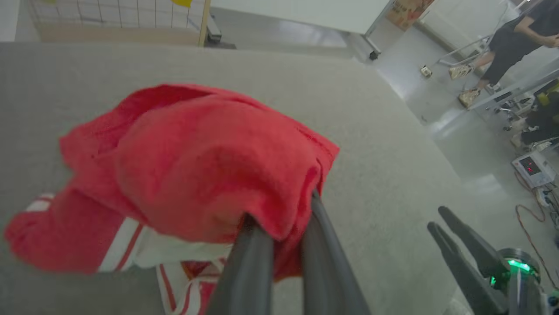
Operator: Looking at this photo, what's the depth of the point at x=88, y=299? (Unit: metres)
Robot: Somewhere near 0.128 metres.
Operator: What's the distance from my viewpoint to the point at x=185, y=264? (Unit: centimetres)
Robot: Estimated at 16.0 centimetres.
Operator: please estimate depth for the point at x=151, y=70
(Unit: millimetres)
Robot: About 249 millimetres from the camera.
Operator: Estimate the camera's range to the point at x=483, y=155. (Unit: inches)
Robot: About 60.6 inches.
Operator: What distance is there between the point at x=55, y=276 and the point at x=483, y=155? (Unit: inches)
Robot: Roughly 86.3 inches in a straight line.
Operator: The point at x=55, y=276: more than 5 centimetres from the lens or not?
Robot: yes
